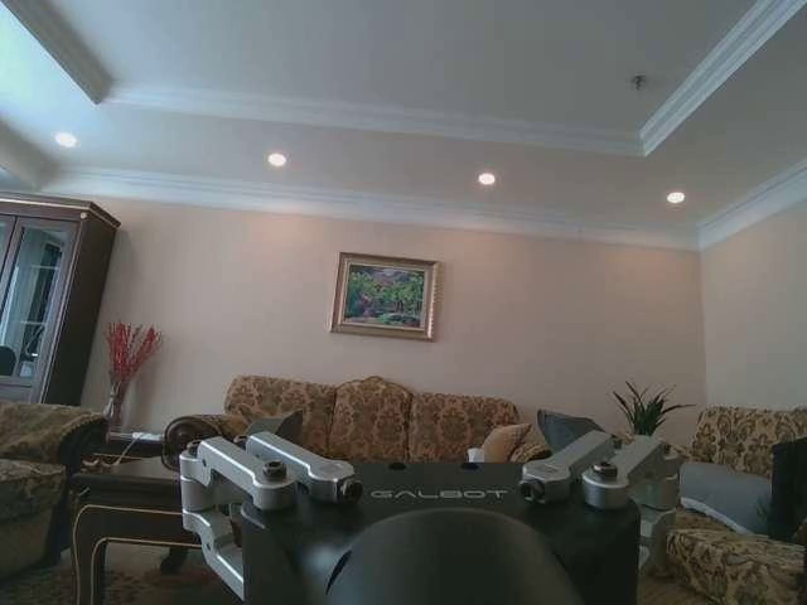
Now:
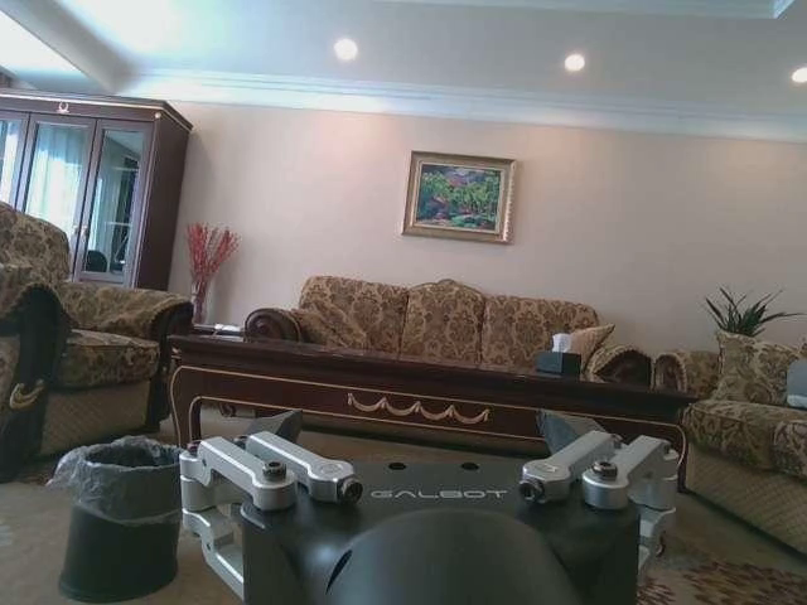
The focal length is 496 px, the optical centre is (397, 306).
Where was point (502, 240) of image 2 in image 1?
[427, 337]
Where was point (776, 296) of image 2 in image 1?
[672, 390]
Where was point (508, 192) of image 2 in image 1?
[432, 291]
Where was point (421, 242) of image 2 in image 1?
[349, 340]
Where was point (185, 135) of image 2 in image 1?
[112, 232]
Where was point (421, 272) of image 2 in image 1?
[349, 370]
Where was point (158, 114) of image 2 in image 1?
[84, 214]
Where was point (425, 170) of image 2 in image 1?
[353, 270]
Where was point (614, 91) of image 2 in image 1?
[523, 202]
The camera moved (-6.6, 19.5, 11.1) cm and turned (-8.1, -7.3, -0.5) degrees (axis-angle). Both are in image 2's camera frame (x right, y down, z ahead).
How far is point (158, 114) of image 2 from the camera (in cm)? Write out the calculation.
Same point in image 1: (84, 214)
Lens distortion: small
Corrected for the turn = (84, 214) rotated by (8.1, 7.3, 0.5) degrees = (158, 146)
Parallax in y = 146 - 114 = 32 px
Pixels from centre = 146 - 306 = -160 px
Depth = (focal length * move down - pixels from centre * move ahead) / parallax = (496 * 19.5 - (-160) * 11.1) / 32 = (9672 - (-1776)) / 32 = 11448 / 32 = 357.8 cm
